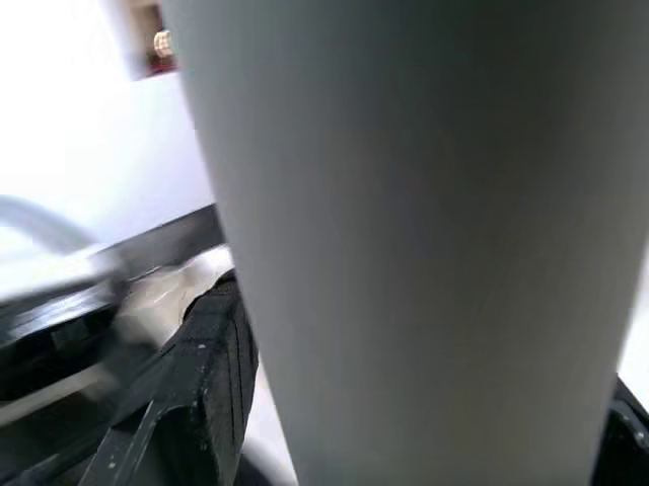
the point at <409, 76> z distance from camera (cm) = 3.7
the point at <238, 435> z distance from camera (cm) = 7.3
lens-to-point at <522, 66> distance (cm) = 3.6
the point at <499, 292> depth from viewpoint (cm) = 4.6
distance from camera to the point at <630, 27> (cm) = 3.5
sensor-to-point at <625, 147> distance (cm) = 4.1
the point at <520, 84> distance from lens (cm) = 3.7
